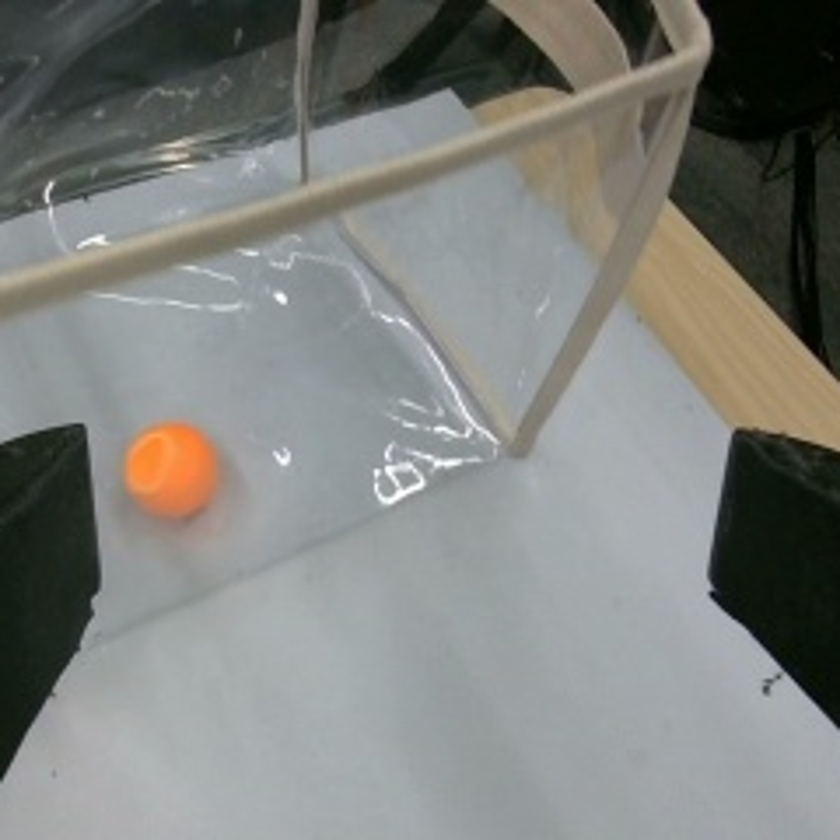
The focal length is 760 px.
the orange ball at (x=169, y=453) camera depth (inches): 12.5
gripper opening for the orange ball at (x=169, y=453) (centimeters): 4.0
